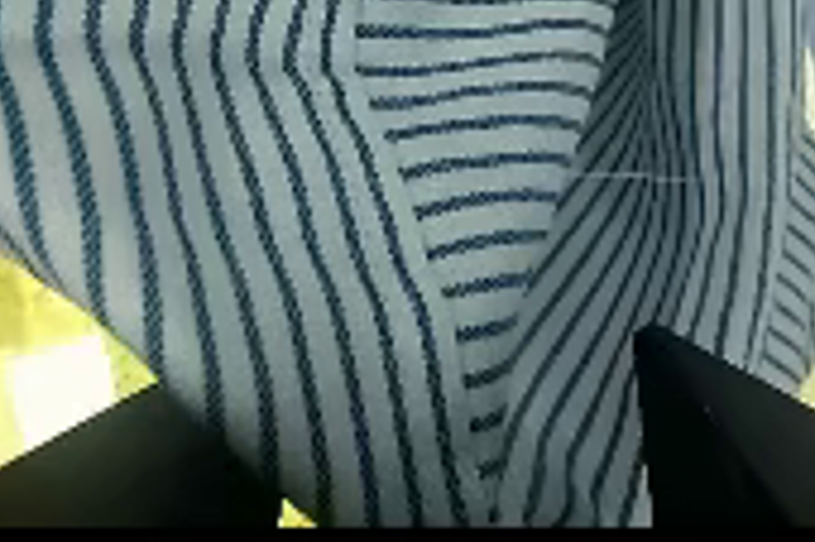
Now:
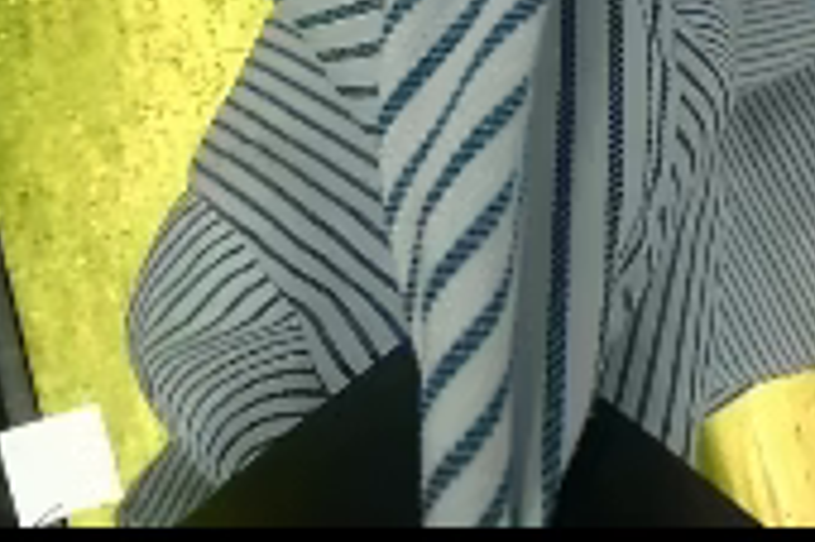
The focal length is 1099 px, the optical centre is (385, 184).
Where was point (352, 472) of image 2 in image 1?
on the gripper
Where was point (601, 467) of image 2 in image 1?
on the gripper
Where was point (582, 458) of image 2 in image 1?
on the gripper
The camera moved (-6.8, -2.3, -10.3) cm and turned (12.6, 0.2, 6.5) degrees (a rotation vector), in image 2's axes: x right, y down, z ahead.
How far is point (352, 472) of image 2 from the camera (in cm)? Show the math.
Same point in image 1: it moves with the camera, so can't triangulate
Estimated depth ≈ 11.2 cm
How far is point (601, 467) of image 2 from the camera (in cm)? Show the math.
Same point in image 1: it moves with the camera, so can't triangulate
Estimated depth ≈ 11.3 cm
